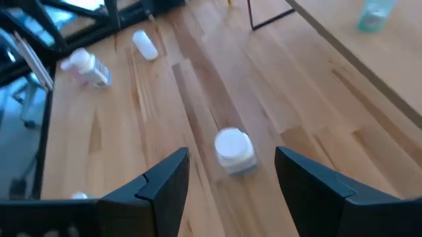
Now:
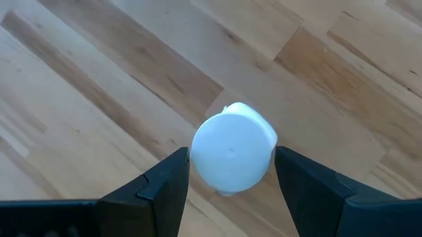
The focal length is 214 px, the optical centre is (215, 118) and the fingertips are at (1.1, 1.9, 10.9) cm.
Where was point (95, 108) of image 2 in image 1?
[186, 116]
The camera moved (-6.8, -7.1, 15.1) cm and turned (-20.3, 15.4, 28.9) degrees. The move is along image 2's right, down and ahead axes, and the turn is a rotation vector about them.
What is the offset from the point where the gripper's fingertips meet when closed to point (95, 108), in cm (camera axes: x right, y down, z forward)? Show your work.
Same point in image 1: (186, 116)
Lens distortion: small
With the camera's turn undone = (186, 116) rotated by (20.3, -15.4, -28.9) degrees = (105, 69)
Disparity in y = 69 − 108 = -39 px
Pixels from centre = 69 − 118 = -49 px
Depth = (focal length × move down − pixels from centre × move ahead) / disparity = (214 × (-7.1) − (-49) × 15.1) / (-39) = (-1519.4 − (-739.9)) / (-39) = -779.5 / (-39) = 20.0 cm
Right of the camera ≈ -11.4 cm
Down from the camera ≈ -1.0 cm
Offset = (right, down, depth) − fingertips = (-11.4, -1.0, 20.0) − (1.1, 1.9, 10.9) = (-12.5, -2.9, 9.1) cm
Between the fingers? no
